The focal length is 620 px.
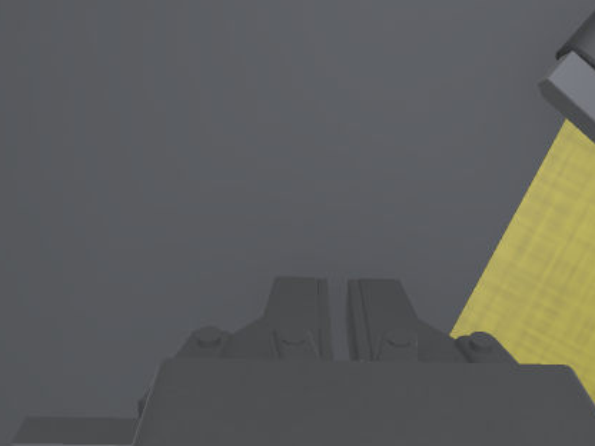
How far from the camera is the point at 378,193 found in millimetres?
140

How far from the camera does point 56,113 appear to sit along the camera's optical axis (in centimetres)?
14.2

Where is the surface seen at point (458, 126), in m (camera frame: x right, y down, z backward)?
(0.037, -0.022, -0.138)

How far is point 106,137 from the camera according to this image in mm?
142

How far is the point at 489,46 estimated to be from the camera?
137mm

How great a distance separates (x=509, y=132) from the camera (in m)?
0.138

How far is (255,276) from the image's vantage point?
0.143 metres

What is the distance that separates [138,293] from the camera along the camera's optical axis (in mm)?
144

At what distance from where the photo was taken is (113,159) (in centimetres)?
14.2

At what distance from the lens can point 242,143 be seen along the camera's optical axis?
5.54 inches
